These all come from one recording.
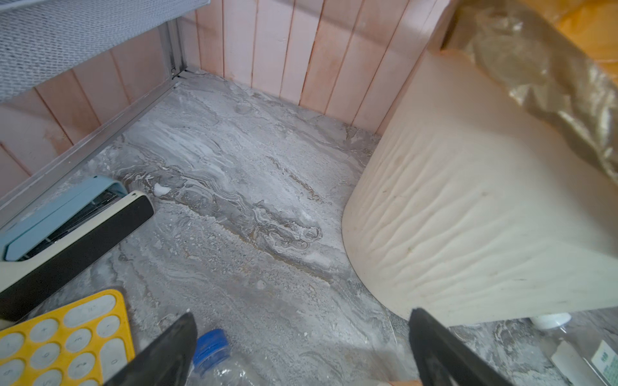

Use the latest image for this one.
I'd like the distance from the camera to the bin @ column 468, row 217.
149 millimetres
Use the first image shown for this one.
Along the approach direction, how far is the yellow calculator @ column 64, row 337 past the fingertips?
54 millimetres
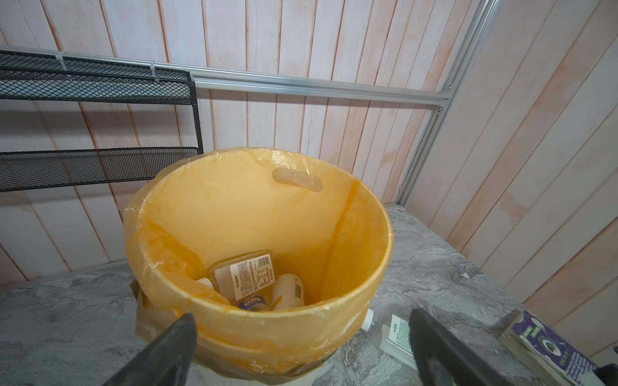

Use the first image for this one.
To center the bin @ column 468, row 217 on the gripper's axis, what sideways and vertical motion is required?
Right 116 millimetres and up 10 millimetres
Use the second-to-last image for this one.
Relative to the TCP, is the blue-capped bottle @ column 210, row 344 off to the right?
No
